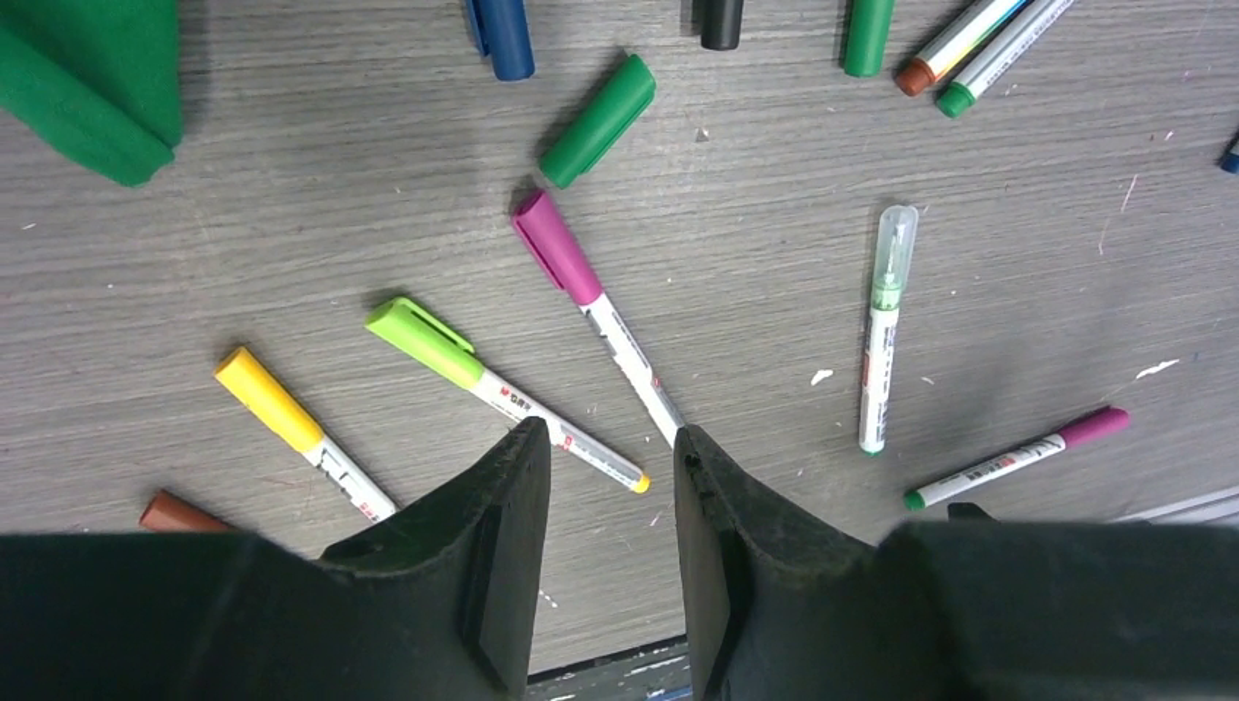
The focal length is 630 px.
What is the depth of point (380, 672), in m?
0.053
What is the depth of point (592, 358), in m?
0.241
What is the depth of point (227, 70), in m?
0.156
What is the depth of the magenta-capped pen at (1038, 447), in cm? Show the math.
Actual size ≈ 14.3 cm
Edge pixels: (905, 500), (1126, 413)
Size in pixels = √((1126 - 905)² + (500 - 413)²) = 238 px
Depth = focal length × actual size / size in pixels = 630 × 14.3 / 238 = 37.9 cm
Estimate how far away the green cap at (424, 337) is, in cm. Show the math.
Actual size ≈ 4.1 cm
Edge pixels: (378, 308), (483, 373)
Size in pixels = √((483 - 378)² + (373 - 308)²) = 123 px
Depth = focal length × actual size / size in pixels = 630 × 4.1 / 123 = 21.0 cm
